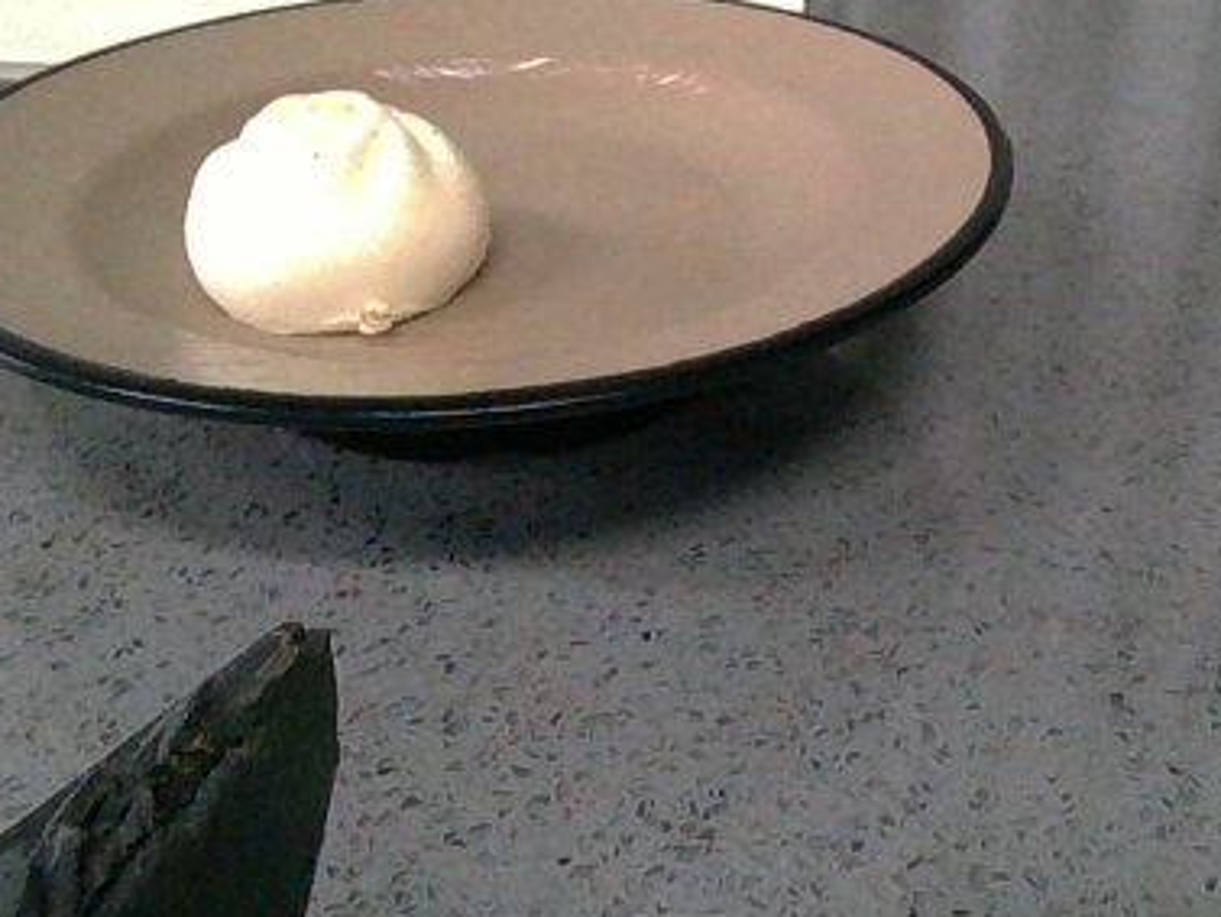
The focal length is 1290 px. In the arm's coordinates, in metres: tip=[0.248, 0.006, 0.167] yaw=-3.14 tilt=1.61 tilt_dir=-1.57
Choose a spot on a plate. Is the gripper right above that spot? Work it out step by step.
Plate: at (730, 183)
Spot straight below the gripper: below the picture
Gap right in the picture ≈ -0.009 m
Gap up in the picture ≈ 0.214 m
Picture right, in the arm's axes = (cos(yaw), sin(yaw)) = (cos(-3.14), sin(-3.14)) = (-1.000, -0.002)
Picture up, in the arm's axes = (-sin(yaw), cos(yaw)) = (0.002, -1.000)
Move = gap right × picture right + gap up × picture up = -0.009 × (-1.000, -0.002) + 0.214 × (0.002, -1.000) = (0.009, -0.214) m
Goal = tip + move = (0.248, 0.006) + (0.009, -0.214) = (0.257, -0.208) m
Length of the move = √(0.009² + (-0.214)²) = 0.214 m
Lined up (within 0.02 m)? 0.214 ≥ 0.02, so no
